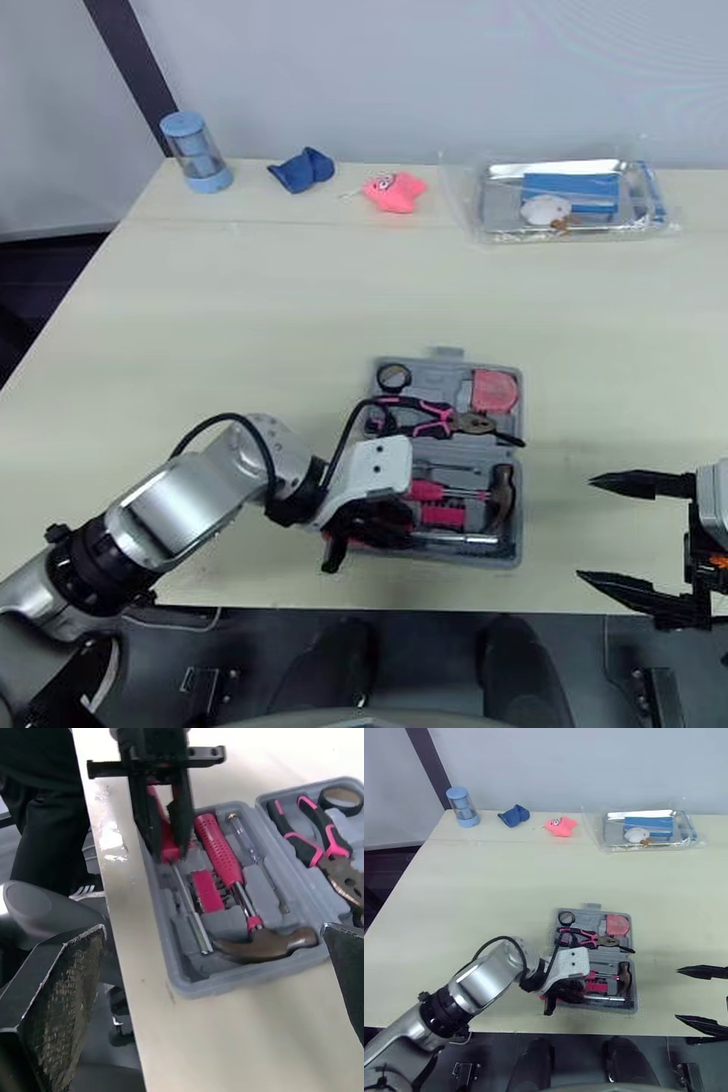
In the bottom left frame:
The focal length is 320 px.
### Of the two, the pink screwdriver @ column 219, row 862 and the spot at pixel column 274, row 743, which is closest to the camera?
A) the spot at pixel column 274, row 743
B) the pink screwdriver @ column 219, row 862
B) the pink screwdriver @ column 219, row 862

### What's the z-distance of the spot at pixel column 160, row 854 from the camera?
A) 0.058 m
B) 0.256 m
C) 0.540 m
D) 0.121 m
B) 0.256 m

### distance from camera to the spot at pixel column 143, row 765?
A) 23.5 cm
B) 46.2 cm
A) 23.5 cm

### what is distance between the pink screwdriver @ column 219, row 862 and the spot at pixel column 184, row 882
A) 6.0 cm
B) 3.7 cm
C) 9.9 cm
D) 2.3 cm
B) 3.7 cm

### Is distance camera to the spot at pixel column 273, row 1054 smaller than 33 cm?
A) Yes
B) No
A) Yes

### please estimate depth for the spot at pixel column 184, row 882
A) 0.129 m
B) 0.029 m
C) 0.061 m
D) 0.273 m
D) 0.273 m

